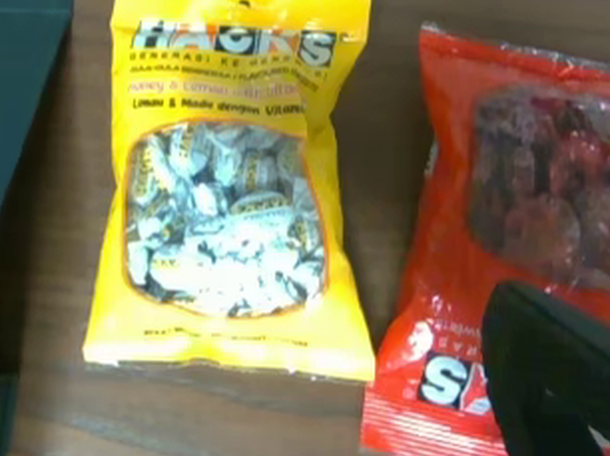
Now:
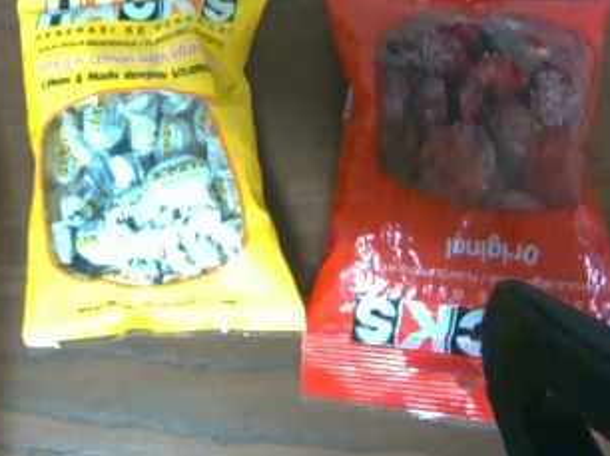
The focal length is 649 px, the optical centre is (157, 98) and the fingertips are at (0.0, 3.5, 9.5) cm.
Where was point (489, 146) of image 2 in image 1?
[575, 222]
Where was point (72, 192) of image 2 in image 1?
[152, 213]
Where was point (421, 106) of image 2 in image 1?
[509, 174]
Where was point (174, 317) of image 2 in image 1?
[241, 351]
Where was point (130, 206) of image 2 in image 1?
[212, 235]
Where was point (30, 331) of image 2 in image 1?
[92, 347]
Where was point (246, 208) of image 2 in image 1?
[329, 252]
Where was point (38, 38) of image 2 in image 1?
[132, 57]
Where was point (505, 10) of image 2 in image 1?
[598, 91]
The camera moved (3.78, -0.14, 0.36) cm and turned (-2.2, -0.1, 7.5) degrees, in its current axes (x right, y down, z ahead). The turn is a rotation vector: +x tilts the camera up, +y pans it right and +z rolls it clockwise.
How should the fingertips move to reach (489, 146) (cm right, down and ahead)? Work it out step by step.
Same point in image 1: (575, 222)
Lens distortion: small
Corrected for the turn = (575, 222) rotated by (2.2, 0.1, -7.5) degrees = (585, 141)
Disparity in x = 585 - 489 = 96 px
Pixels from centre = 585 - 157 = 428 px
Depth = (focal length · move right - pixels from centre · move ahead) / disparity = (649 · 3.78 - 428 · 0.36) / 96 = (2453.22 - 154.08) / 96 = 2299.14 / 96 = 23.9 cm
Right of the camera = (x - centre x) · depth / focal length = (489 - 157) · 23.9 / 649 = 12.2 cm
Down from the camera = (y - centre y) · depth / focal length = (146 - 98) · 23.9 / 649 = 1.8 cm
From the fingertips = (right, down, depth) - fingertips = (12.2, 1.8, 23.9) - (0.0, 3.5, 9.5) = (12.2, -1.7, 14.4) cm
Between the fingers? no
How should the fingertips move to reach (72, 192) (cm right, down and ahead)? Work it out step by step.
Same point in image 1: (152, 213)
Lens distortion: small
Corrected for the turn = (152, 213) rotated by (2.2, 0.1, -7.5) degrees = (166, 187)
Disparity in x = 166 - 72 = 94 px
Pixels from centre = 166 - 157 = 9 px
Depth = (focal length · move right - pixels from centre · move ahead) / disparity = (649 · 3.78 - 9 · 0.36) / 94 = (2453.22 - 3.24) / 94 = 2449.98 / 94 = 26.1 cm
Right of the camera = (x - centre x) · depth / focal length = (72 - 157) · 26.1 / 649 = -3.4 cm
Down from the camera = (y - centre y) · depth / focal length = (192 - 98) · 26.1 / 649 = 3.8 cm
From the fingertips = (right, down, depth) - fingertips = (-3.4, 3.8, 26.1) - (0.0, 3.5, 9.5) = (-3.4, 0.3, 16.6) cm
Between the fingers? no
